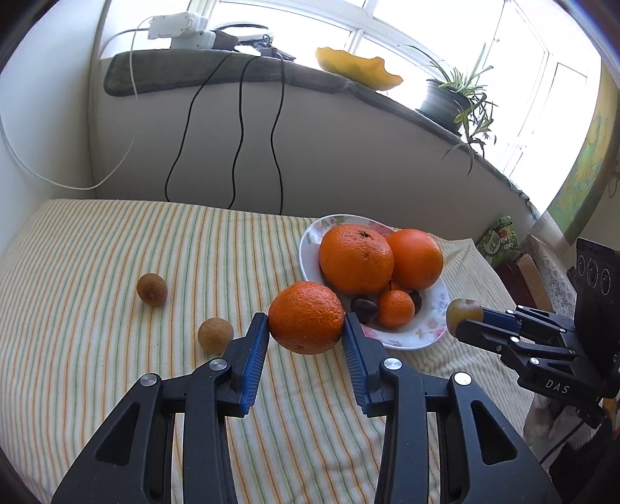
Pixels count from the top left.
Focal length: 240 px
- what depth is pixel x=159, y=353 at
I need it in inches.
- Around 5.5 inches.
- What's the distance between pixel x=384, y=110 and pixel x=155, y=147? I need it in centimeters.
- Around 41.9 centimeters.
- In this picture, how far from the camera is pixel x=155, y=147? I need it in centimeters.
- Around 31.5 centimeters.
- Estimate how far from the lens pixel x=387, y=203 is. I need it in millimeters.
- Around 538 millimeters.
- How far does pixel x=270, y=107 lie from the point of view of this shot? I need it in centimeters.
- Around 32.5 centimeters.
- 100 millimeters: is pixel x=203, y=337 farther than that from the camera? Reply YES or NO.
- YES.
